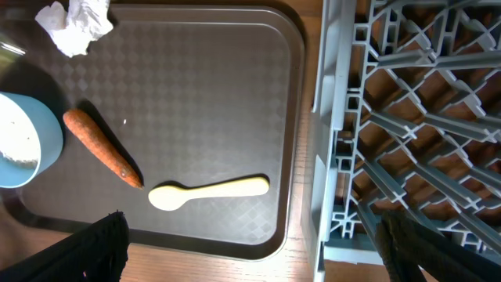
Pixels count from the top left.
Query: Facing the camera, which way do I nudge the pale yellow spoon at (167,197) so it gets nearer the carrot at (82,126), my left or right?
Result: right
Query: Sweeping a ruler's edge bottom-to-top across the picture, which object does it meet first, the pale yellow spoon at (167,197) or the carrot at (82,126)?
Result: the pale yellow spoon
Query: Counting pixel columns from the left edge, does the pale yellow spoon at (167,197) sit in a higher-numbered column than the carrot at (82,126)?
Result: yes
